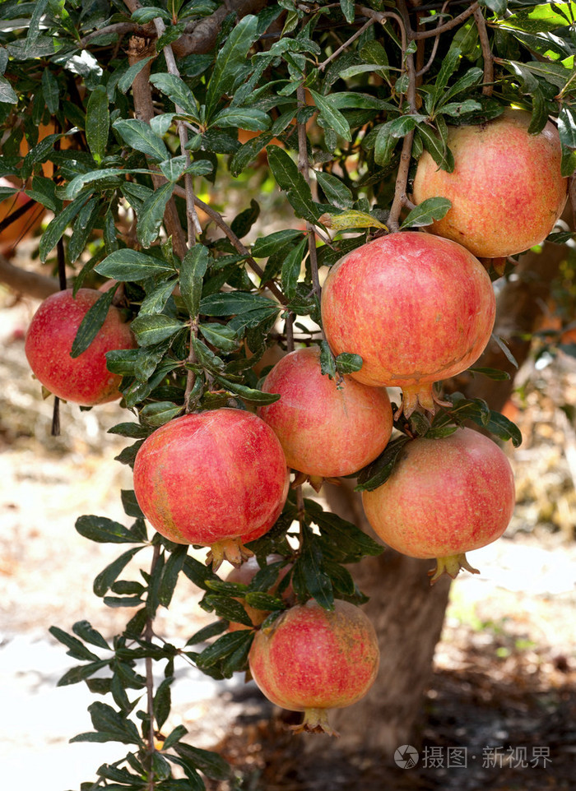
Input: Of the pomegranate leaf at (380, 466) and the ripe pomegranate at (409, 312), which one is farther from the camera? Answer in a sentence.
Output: Of the ripe pomegranate at (409, 312) and the pomegranate leaf at (380, 466), the more distant from the viewpoint is the pomegranate leaf.
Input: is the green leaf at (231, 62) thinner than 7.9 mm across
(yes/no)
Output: no
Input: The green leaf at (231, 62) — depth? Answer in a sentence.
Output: The distance from the camera to the green leaf at (231, 62) is 626 mm.
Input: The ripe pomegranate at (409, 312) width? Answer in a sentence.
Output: Side to side, the width of the ripe pomegranate at (409, 312) is about 92 mm.
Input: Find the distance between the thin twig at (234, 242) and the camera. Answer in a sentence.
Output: From the lens, the thin twig at (234, 242) is about 654 mm away.
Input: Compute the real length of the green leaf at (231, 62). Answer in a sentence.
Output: The length of the green leaf at (231, 62) is about 63 mm.
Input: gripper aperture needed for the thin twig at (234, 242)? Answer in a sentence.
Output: From the image, the width of the thin twig at (234, 242) is estimated at 5 mm.
